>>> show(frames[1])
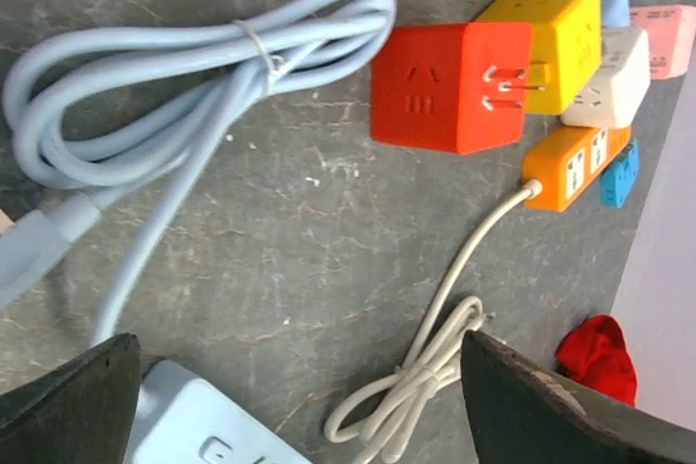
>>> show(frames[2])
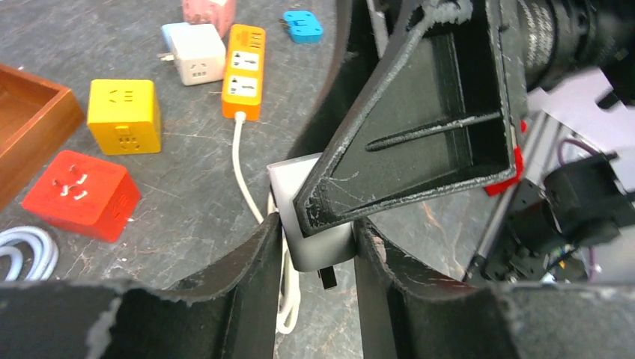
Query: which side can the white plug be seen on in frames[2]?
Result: left
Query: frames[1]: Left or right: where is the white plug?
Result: right
